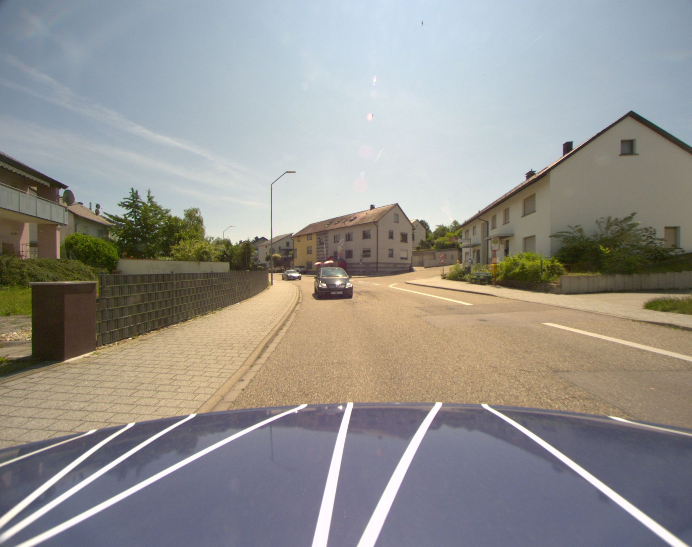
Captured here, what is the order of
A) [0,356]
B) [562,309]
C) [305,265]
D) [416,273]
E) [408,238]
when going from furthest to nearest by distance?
[305,265] > [408,238] > [416,273] > [562,309] > [0,356]

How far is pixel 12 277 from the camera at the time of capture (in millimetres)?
11847

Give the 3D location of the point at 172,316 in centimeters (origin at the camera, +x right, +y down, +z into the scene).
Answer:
(-422, 105, 647)

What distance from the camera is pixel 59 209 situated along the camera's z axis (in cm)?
1681

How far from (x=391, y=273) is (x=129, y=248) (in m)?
35.7

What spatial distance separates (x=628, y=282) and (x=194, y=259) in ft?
106

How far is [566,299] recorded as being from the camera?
10.2 metres

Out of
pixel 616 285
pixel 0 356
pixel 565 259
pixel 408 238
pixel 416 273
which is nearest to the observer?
pixel 0 356

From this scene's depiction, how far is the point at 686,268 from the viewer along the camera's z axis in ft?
42.5

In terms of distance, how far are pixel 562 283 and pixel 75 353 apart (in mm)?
15321

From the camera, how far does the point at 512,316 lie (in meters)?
8.01

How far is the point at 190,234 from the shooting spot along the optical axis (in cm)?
3381

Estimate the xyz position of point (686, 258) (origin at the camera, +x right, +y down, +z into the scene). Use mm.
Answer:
(17596, -782, 13202)

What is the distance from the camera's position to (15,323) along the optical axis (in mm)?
6790

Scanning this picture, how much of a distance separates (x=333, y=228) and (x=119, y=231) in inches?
1163

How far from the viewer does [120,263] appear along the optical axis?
82.2ft

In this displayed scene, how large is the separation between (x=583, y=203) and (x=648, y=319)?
37.0 feet

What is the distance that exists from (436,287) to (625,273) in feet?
29.1

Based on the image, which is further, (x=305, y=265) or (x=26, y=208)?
(x=305, y=265)

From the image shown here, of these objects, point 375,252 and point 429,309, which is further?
point 375,252

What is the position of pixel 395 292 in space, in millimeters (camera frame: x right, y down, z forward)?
(3023, 1156, 16077)

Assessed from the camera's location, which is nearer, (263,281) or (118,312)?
(118,312)

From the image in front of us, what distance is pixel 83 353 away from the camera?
4219 millimetres
